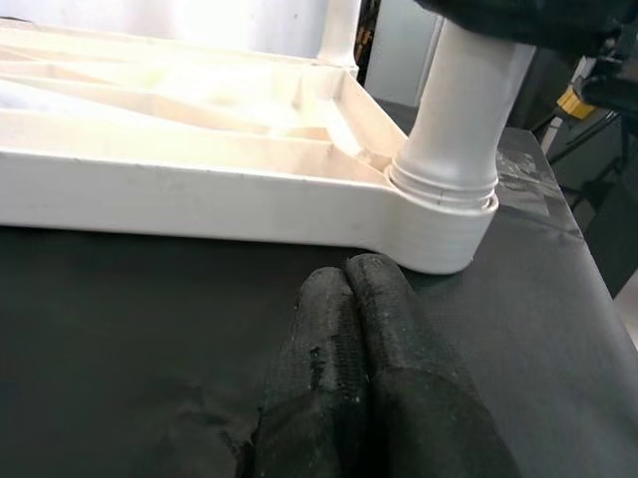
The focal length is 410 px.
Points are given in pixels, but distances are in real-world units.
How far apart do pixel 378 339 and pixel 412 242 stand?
0.371ft

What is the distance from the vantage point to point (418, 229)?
0.168 metres

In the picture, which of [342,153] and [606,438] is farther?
[342,153]

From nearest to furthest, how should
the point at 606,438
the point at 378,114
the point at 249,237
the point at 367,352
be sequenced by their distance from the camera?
1. the point at 367,352
2. the point at 606,438
3. the point at 249,237
4. the point at 378,114

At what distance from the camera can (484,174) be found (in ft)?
0.529

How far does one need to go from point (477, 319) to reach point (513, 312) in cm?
1.9

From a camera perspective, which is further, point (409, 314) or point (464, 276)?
point (464, 276)

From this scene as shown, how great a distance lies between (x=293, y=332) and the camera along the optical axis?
70mm

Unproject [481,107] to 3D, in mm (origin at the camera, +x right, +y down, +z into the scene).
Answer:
(64, -54, 164)

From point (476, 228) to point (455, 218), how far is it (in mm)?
13

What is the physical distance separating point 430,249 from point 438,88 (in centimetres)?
6.4

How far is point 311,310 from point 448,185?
0.108 metres

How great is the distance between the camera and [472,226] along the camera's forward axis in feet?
0.549

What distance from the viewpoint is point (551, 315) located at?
17.3 centimetres

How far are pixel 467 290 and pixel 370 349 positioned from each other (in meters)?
0.127

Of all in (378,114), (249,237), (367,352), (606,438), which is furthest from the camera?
(378,114)

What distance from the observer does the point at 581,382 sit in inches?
5.61

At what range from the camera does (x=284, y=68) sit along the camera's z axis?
336mm

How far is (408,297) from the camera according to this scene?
0.072 m

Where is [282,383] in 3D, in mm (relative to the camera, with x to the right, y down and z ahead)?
(-6, 21, 61)

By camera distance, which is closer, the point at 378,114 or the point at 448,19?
the point at 448,19

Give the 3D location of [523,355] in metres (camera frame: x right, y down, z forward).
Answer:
(0.074, 0.043, 0.151)

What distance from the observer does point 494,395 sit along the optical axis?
0.435 feet
